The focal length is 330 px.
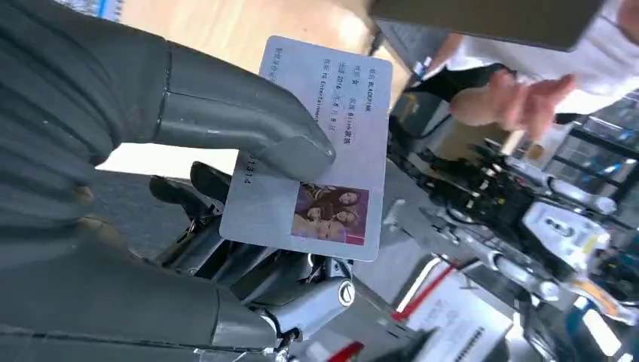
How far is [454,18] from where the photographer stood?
1.139 ft

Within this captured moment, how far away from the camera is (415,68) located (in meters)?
0.562

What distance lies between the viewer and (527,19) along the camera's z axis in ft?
0.954

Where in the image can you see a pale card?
[360, 158]
